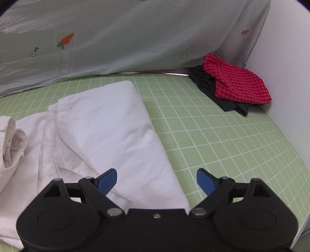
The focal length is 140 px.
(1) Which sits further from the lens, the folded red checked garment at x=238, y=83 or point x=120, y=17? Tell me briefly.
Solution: The folded red checked garment at x=238, y=83, by depth.
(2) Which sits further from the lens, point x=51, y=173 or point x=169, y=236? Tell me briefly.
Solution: Point x=51, y=173, by depth.
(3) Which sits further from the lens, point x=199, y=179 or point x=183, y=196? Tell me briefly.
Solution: Point x=183, y=196, by depth.
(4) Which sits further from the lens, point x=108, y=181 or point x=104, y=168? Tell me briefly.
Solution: Point x=104, y=168, by depth.
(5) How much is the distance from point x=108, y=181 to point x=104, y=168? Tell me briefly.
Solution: Around 91 millimetres.
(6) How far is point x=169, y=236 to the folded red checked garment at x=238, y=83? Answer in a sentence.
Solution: It comes to 526 millimetres.
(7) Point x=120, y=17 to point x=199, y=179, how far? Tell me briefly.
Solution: Estimated: 443 millimetres.
